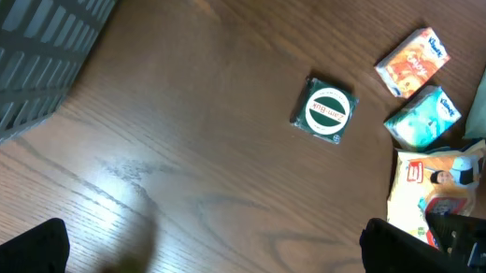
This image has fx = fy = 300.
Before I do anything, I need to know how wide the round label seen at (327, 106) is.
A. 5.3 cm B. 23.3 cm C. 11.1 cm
A
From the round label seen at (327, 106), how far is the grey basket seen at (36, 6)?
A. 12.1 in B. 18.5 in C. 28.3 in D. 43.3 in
A
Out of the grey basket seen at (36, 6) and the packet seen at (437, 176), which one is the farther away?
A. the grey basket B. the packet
B
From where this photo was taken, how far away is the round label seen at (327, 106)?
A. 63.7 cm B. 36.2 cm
B
